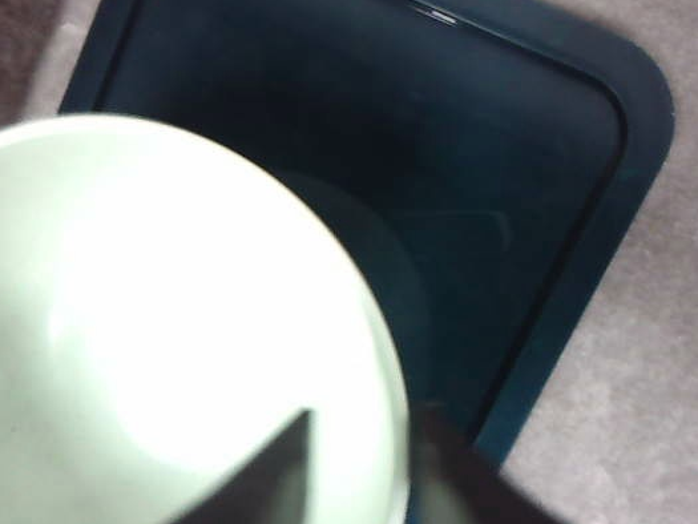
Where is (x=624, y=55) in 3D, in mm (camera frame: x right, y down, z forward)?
(71, -53, 156)

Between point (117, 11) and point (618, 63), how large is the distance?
0.463ft

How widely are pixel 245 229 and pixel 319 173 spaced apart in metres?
0.04

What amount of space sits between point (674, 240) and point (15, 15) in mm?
207

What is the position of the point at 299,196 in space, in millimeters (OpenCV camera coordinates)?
(-14, -19, 177)

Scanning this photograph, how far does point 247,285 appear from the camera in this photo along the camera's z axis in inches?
6.37

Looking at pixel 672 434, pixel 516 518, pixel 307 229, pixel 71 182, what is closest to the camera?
pixel 516 518

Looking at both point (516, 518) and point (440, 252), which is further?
point (440, 252)

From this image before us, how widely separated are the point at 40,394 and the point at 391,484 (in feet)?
0.37

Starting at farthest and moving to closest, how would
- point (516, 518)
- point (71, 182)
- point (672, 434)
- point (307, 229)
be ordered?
point (672, 434)
point (71, 182)
point (307, 229)
point (516, 518)

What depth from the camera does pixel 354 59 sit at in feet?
0.56

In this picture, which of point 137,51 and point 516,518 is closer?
point 516,518

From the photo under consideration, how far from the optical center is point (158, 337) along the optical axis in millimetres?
174

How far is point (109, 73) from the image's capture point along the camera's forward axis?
18.3cm

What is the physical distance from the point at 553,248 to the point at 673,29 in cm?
6.6

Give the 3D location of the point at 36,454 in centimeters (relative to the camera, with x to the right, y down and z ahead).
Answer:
(-8.8, 5.4, 17.0)

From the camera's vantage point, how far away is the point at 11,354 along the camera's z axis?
0.17m

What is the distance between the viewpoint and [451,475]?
0.09m

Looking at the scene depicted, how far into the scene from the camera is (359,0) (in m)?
0.17

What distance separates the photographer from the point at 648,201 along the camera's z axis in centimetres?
16.4

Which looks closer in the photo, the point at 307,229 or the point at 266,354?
the point at 307,229

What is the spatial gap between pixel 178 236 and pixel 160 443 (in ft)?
0.21

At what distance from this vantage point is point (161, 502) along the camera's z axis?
17.4 centimetres
